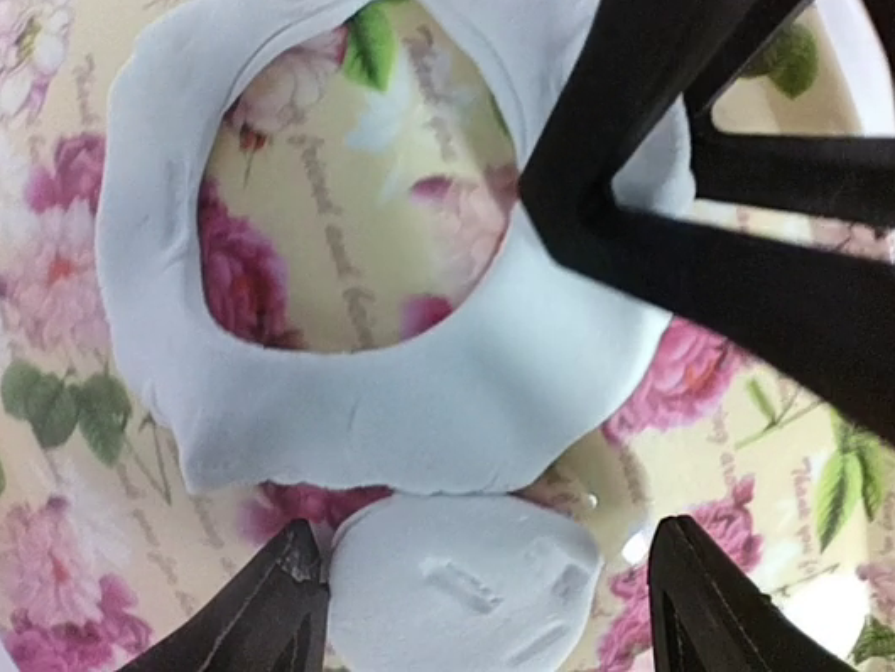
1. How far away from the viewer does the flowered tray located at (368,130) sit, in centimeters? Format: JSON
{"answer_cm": 9.9}
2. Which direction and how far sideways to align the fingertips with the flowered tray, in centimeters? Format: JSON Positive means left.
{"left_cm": 2.2}
